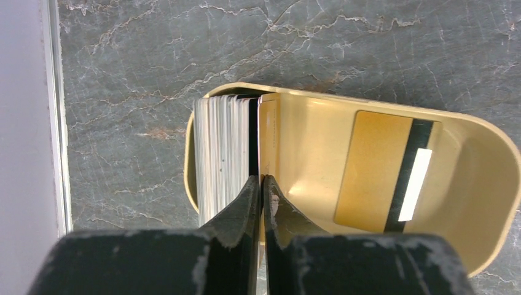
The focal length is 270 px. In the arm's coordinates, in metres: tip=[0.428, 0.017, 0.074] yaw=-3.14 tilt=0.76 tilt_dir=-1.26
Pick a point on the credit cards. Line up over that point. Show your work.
Credit cards: pixel (223, 154)
Where the gripper would land: (281, 161)
Error right in the image ≈ -0.023 m
Error up in the image ≈ 0.014 m
Image right, in the arm's axes = (cos(yaw), sin(yaw)) = (cos(-3.14), sin(-3.14)) = (-1.000, -0.002)
Image up, in the arm's axes = (-sin(yaw), cos(yaw)) = (0.002, -1.000)
Move = error right × image right + error up × image up = -0.023 × (-1.000, -0.002) + 0.014 × (0.002, -1.000) = (0.023, -0.014) m
Target = tip + move = (0.428, 0.017) + (0.023, -0.014) = (0.451, 0.003) m
Length of the move = √(0.023² + (-0.014)²) = 0.027 m
Lined up before the move (within 0.02 m)? 0.027 ≥ 0.02, so no
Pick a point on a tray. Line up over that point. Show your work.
Tray: pixel (485, 185)
Where the gripper would land: (281, 161)
Error right in the image ≈ 0.128 m
Error up in the image ≈ -0.006 m
Image right, in the arm's axes = (cos(yaw), sin(yaw)) = (cos(-3.14), sin(-3.14)) = (-1.000, -0.002)
Image up, in the arm's axes = (-sin(yaw), cos(yaw)) = (0.002, -1.000)
Move = error right × image right + error up × image up = 0.128 × (-1.000, -0.002) + (-0.006) × (0.002, -1.000) = (-0.128, 0.006) m
Target = tip + move = (0.428, 0.017) + (-0.128, 0.006) = (0.300, 0.023) m
Length of the move = √((-0.128)² + 0.006²) = 0.128 m
Lined up before the move (within 0.02 m)? 0.128 ≥ 0.02, so no
